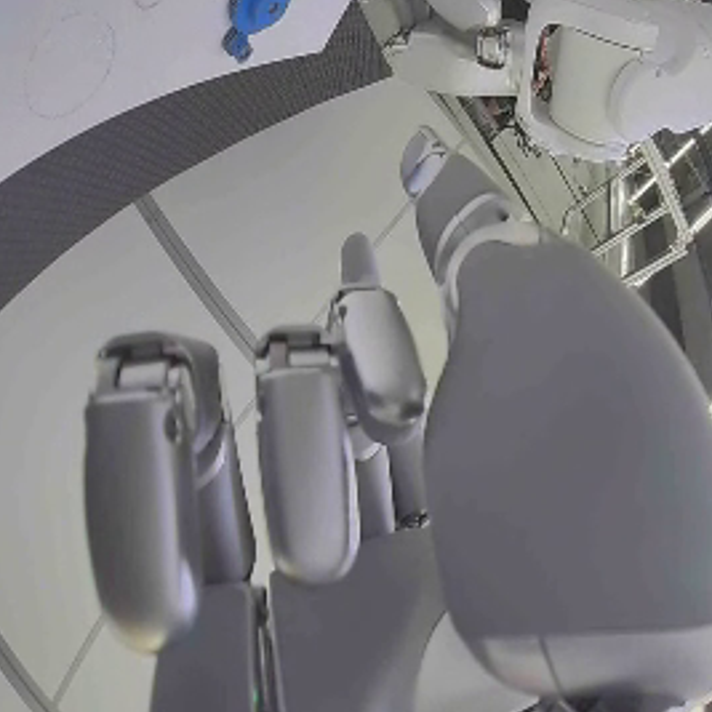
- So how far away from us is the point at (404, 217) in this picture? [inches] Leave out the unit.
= 50.7
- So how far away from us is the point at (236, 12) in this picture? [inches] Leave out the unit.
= 9.1
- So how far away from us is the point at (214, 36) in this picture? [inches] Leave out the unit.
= 9.9
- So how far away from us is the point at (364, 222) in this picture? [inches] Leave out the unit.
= 48.9
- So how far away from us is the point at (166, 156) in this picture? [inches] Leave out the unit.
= 13.5
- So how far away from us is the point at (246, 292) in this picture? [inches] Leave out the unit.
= 44.7
